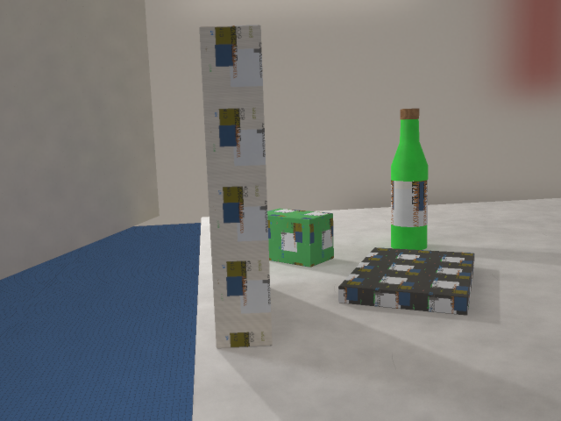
Camera-to-box at (237, 183) range?

0.49 m

How much distance separates the camera from the bottle at (409, 187)?

0.87 m

How much farther off is the spot at pixel (89, 335) than the spot at pixel (40, 388)?

0.49 m

